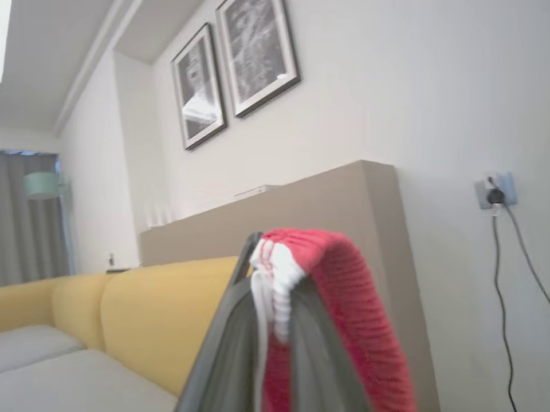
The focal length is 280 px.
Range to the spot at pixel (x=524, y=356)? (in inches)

29.0

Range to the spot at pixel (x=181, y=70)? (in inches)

70.1

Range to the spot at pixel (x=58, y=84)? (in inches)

96.3

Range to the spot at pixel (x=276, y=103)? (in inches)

52.0

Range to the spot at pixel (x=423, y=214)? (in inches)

36.1

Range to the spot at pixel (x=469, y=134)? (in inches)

32.8

